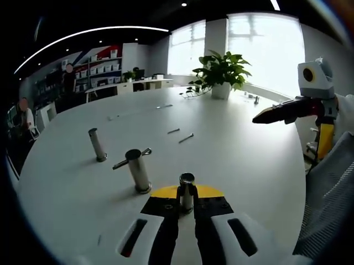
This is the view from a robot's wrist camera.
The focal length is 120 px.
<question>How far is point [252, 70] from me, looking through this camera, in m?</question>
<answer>1.86 m</answer>
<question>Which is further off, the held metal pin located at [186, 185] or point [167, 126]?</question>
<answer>Point [167, 126]</answer>
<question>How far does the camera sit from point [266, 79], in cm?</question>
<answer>169 cm</answer>
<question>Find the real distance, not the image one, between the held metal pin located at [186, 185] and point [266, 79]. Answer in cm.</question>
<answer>253 cm</answer>
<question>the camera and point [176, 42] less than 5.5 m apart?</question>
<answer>Yes</answer>
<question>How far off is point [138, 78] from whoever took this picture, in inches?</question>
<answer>125 in</answer>
